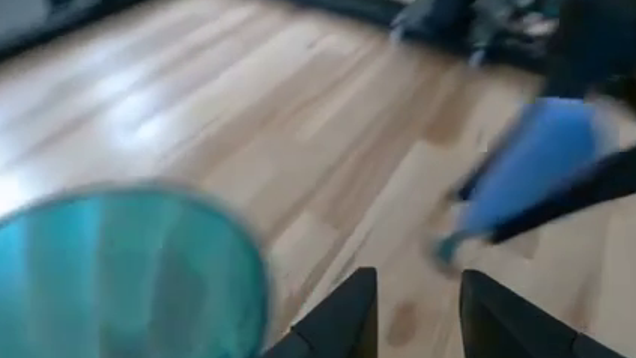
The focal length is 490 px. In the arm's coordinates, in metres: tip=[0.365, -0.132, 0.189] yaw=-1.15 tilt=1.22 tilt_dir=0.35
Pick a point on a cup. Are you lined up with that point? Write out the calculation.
Cup: pixel (77, 297)
Spot straight below the gripper: below the image
Gap right in the image ≈ -0.103 m
Gap up in the image ≈ 0.033 m
Image right, in the arm's axes = (cos(yaw), sin(yaw)) = (cos(-1.15), sin(-1.15)) = (0.408, -0.913)
Image up, in the arm's axes = (-sin(yaw), cos(yaw)) = (0.913, 0.408)
Move = gap right × image right + gap up × image up = -0.103 × (0.408, -0.913) + 0.033 × (0.913, 0.408) = (-0.012, 0.108) m
Target = tip + move = (0.365, -0.132) + (-0.012, 0.108) = (0.353, -0.024) m
Distance to move = √((-0.012)² + 0.108²) = 0.109 m
Lined up (within 0.02 m)? 0.109 ≥ 0.02, so no
